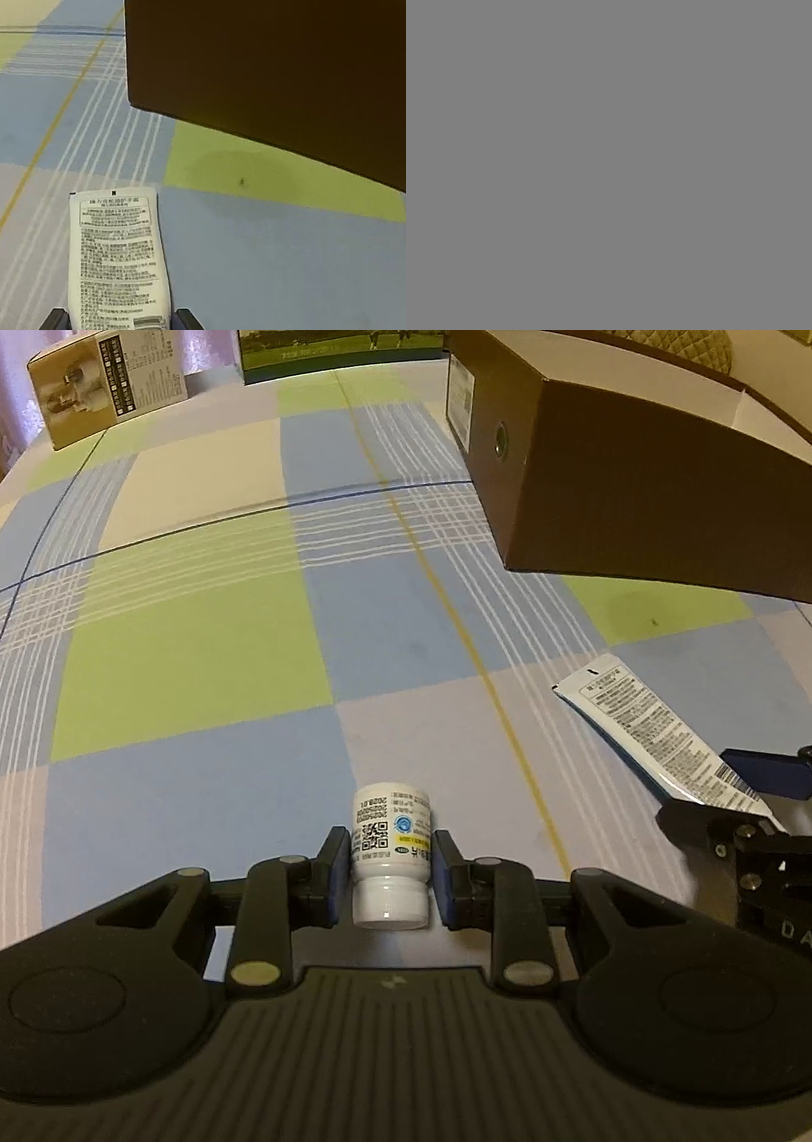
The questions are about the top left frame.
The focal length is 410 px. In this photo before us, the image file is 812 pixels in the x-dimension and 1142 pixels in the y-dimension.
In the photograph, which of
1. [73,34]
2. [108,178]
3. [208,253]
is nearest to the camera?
[208,253]

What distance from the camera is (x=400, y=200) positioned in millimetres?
243

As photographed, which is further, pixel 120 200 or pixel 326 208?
pixel 326 208

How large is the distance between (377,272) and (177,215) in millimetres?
111

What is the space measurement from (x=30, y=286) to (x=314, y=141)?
0.178 meters

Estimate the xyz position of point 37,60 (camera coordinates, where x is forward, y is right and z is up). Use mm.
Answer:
(315, -130, 89)

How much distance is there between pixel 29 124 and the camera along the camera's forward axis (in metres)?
0.253

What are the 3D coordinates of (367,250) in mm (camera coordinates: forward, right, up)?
(212, 91, -43)

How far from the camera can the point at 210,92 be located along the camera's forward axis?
24.9 cm

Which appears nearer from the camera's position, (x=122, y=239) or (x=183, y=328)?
(x=183, y=328)

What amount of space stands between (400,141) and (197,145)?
0.123 m

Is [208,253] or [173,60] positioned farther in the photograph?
[173,60]

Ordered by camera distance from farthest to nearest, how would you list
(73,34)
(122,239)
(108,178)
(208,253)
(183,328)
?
1. (73,34)
2. (108,178)
3. (208,253)
4. (122,239)
5. (183,328)

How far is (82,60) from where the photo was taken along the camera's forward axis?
31.9 cm

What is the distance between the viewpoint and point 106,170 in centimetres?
23.0

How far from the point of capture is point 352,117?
228mm

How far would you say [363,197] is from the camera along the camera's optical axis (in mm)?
240

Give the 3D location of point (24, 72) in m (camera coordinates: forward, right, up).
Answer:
(0.300, -0.136, 0.075)

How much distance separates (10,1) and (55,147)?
26.8cm

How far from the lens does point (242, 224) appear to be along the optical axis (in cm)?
21.4

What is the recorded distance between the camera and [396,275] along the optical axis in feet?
0.663

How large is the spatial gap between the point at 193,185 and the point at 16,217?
0.315ft

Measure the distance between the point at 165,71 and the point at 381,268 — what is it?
0.167 metres
